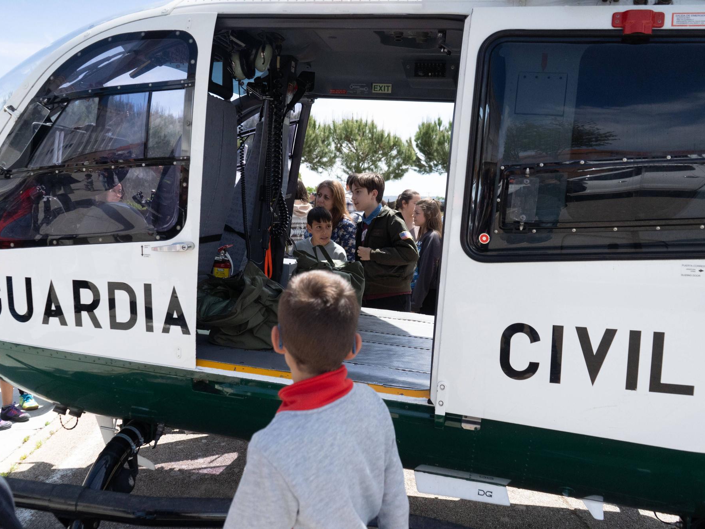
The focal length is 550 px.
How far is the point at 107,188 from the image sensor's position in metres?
2.67

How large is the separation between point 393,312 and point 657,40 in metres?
2.61

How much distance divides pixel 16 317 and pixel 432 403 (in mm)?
2074

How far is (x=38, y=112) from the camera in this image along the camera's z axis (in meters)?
2.74

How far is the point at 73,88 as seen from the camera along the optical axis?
2.73m

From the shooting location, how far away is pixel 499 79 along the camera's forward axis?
2.28 meters

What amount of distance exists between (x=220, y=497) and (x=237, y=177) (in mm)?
2165

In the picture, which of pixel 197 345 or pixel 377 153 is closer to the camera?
pixel 197 345

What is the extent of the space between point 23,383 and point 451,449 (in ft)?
7.33

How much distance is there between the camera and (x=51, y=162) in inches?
107

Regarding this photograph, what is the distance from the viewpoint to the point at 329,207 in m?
4.89

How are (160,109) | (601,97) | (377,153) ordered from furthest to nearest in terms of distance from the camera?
1. (377,153)
2. (160,109)
3. (601,97)

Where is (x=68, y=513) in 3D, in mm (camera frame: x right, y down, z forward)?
(-1263, 1109, 2422)

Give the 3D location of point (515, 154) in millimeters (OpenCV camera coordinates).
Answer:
(657, -446, 2260)

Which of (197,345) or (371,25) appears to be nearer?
(371,25)

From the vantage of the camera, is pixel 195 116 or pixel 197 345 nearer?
pixel 195 116

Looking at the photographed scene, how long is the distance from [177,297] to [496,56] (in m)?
1.72

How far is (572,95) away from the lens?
7.32ft

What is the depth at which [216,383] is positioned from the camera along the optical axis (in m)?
2.59

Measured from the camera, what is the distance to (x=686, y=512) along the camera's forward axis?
226 centimetres

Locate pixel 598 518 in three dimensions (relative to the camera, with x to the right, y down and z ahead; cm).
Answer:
(101, 104, 230)

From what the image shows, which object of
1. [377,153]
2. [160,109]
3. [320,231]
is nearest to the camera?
[160,109]

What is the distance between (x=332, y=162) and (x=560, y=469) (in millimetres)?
29525
